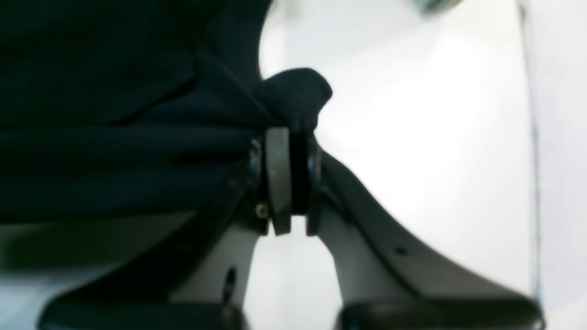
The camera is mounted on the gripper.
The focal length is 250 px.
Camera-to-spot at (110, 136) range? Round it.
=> Its depth is about 0.13m.
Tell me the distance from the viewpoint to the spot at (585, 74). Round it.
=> Roughly 0.30m from the viewpoint.
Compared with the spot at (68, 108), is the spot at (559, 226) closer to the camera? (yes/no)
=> no
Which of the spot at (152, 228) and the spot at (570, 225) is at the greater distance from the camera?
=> The spot at (570, 225) is further.
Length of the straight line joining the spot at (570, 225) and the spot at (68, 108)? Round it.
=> I'd say 0.46m.
